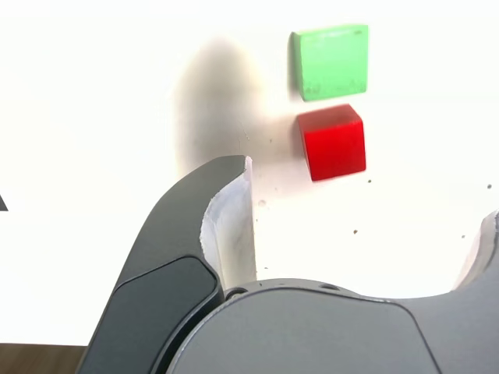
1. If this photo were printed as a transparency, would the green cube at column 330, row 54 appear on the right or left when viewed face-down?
left
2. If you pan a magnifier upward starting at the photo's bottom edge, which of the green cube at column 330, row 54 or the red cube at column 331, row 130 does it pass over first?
the red cube
